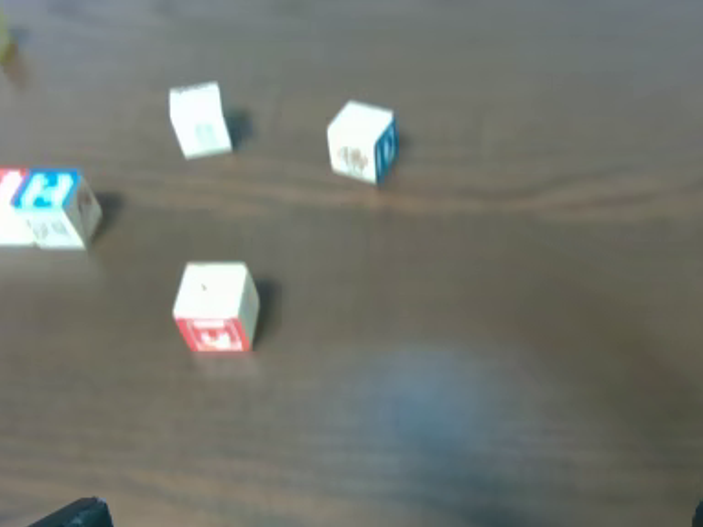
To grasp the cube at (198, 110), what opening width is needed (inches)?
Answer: approx. 1.2 inches
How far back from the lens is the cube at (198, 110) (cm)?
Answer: approx. 35.8 centimeters
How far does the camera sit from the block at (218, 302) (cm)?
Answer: approx. 27.0 centimeters
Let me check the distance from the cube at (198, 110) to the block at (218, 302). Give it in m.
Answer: approx. 0.154 meters
